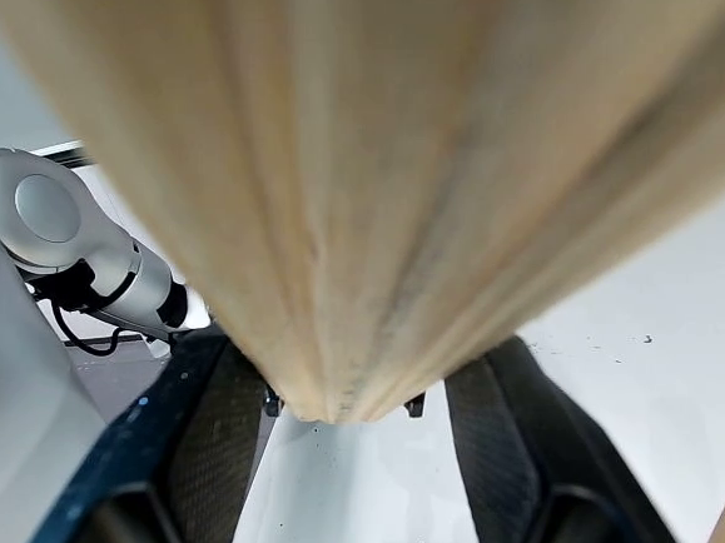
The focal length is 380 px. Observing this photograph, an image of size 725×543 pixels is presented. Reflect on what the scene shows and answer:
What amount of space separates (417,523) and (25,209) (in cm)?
34.7

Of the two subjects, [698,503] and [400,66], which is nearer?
[400,66]

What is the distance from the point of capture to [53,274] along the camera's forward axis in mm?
281

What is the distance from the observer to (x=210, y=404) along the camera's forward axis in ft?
0.210

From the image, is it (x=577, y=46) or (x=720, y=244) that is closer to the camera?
(x=577, y=46)

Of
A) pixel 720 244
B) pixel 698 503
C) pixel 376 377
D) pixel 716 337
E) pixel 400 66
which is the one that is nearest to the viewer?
pixel 400 66

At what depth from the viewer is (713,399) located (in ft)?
1.032

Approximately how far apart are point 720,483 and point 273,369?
0.354m

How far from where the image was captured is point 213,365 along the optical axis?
0.218 ft

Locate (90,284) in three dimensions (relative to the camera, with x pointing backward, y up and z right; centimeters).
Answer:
(-30.5, -1.1, -21.4)

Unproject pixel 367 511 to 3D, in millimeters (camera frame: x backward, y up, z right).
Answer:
(-295, -193, 4)

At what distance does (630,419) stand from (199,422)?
375 millimetres

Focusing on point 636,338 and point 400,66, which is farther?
point 636,338

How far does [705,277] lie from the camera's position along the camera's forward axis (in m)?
0.462

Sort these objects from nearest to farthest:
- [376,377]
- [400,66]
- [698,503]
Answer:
1. [400,66]
2. [376,377]
3. [698,503]

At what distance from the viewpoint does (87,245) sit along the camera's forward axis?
11.32 inches

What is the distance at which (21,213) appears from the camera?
247 mm

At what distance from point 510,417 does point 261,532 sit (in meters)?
0.320

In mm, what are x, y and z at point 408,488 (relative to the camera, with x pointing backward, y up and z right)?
(-304, -180, 38)

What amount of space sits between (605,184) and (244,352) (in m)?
0.062

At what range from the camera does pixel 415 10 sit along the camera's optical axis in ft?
0.134

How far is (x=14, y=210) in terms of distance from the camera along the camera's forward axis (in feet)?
0.796

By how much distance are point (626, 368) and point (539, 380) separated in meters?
0.385
